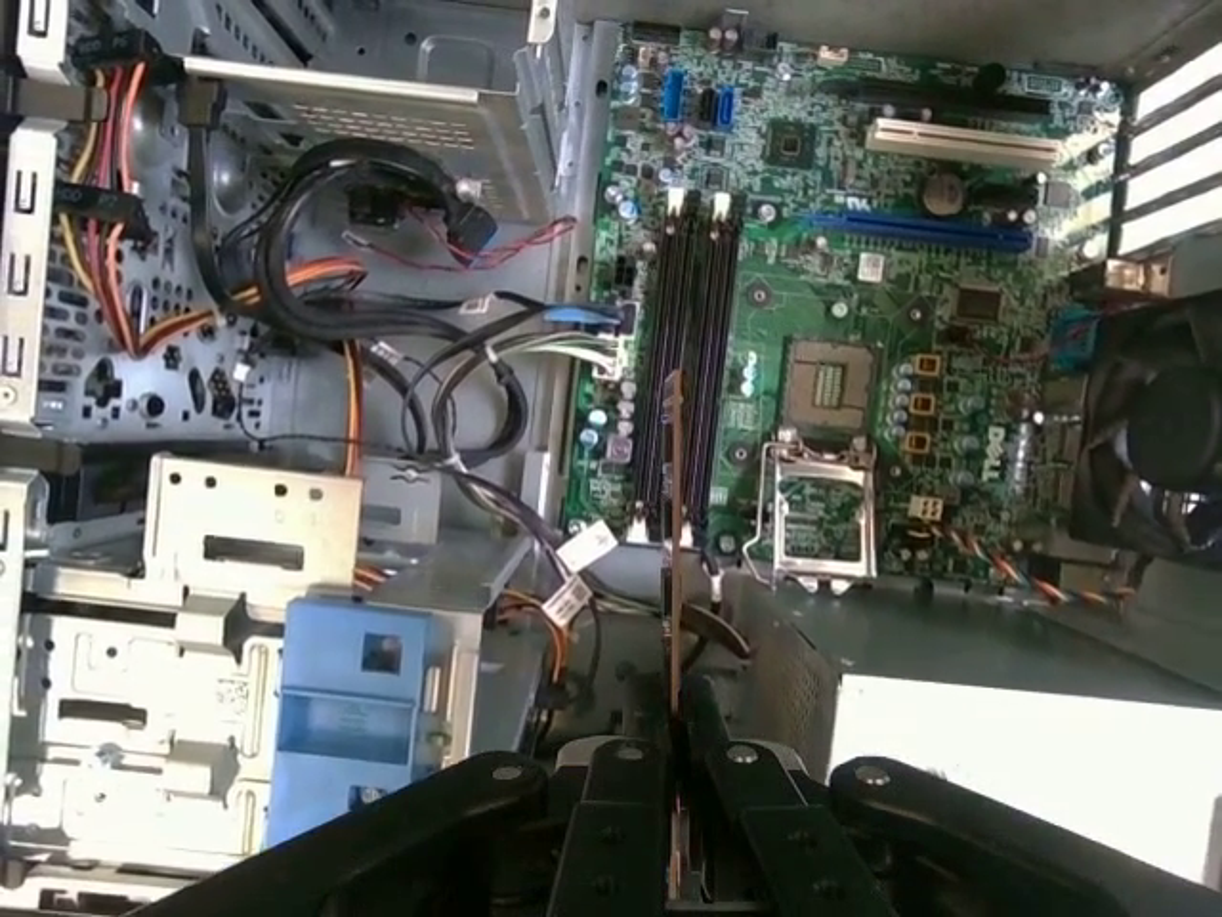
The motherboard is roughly 0.22 m across.
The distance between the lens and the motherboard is 0.35 m.
